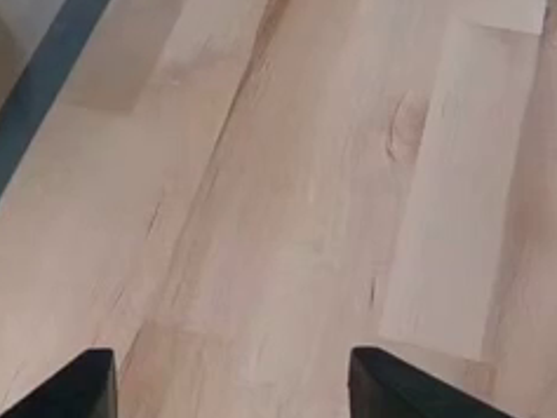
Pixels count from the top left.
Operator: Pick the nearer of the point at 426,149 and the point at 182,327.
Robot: point at 182,327
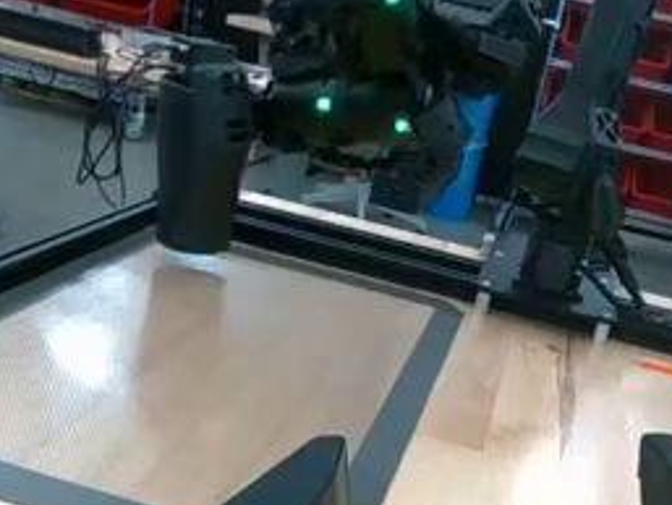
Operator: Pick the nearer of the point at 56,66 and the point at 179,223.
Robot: point at 179,223
